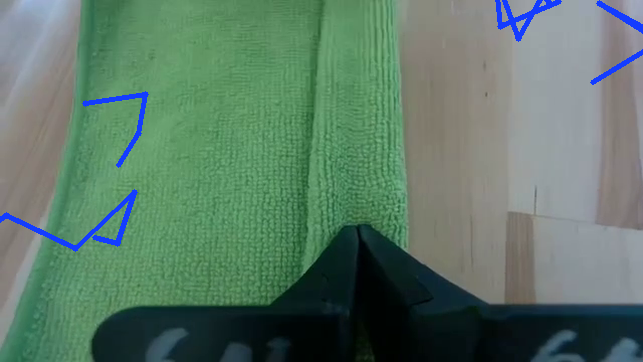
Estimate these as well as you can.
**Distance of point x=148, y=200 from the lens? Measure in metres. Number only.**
0.124

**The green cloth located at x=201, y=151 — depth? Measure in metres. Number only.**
0.127

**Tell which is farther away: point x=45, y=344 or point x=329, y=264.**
point x=45, y=344

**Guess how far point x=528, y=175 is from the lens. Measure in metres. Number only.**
0.115

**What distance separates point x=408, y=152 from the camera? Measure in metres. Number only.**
0.120

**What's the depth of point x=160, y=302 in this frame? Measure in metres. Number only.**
0.110

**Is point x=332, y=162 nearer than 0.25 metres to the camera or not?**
yes

